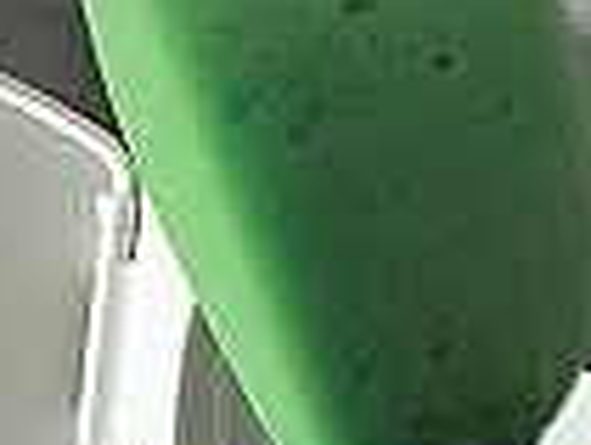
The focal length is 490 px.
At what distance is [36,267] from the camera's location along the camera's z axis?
0.34m

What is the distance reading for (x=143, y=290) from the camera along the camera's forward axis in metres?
0.33

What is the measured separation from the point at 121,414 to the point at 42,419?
0.06 meters

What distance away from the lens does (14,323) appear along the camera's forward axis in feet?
1.11

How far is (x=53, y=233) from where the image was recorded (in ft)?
1.12

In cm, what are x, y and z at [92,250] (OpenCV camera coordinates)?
(-13.7, 1.9, 34.9)

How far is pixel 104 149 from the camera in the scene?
34.1 centimetres

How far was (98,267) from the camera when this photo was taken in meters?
0.34

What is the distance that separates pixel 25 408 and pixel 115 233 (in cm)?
13.0

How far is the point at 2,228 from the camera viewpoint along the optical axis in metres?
0.33

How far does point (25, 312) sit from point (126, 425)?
0.10 meters

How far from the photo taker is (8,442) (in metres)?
0.34

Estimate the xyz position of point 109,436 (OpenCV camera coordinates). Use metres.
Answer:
(-0.123, 0.142, 0.342)

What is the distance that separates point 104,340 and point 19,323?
0.05 m

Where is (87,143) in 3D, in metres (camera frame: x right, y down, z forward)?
(-0.137, -0.052, 0.338)

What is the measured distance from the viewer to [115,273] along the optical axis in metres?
0.34
